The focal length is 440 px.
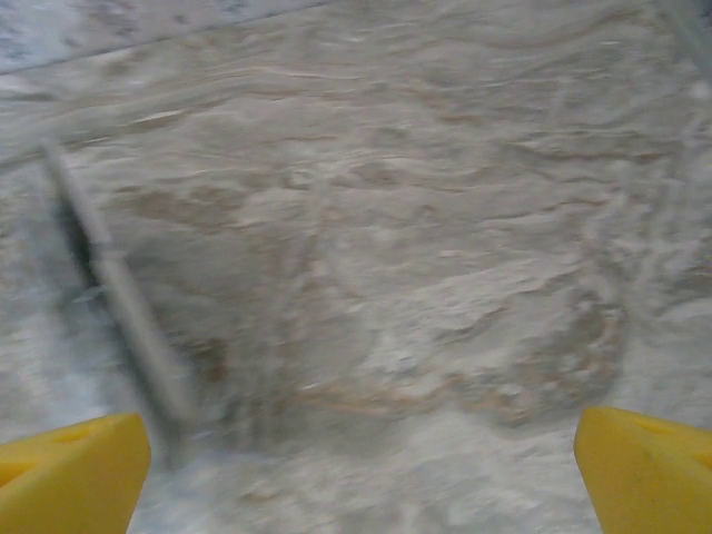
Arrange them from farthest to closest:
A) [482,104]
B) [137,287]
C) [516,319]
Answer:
[482,104] > [137,287] > [516,319]

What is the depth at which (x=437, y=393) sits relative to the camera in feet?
0.841

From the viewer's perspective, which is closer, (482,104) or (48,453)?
(48,453)

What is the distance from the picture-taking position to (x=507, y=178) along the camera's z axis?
316 millimetres

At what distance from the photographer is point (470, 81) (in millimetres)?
362

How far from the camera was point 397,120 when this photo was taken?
0.354m

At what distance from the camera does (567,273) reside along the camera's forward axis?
0.915ft

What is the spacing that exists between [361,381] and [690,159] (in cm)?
27.8

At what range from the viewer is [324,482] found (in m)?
0.243

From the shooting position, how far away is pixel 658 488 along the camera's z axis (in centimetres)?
7.0

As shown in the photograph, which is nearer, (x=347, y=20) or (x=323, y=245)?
(x=323, y=245)

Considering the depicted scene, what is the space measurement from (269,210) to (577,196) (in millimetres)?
223

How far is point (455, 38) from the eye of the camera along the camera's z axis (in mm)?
388

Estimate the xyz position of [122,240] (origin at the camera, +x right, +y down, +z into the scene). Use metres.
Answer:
(-0.182, -0.021, 0.335)

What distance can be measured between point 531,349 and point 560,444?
0.054 meters

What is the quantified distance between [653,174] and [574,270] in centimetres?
10.0

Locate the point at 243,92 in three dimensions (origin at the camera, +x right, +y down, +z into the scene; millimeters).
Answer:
(-104, -158, 392)

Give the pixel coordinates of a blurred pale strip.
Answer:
[122, 312]
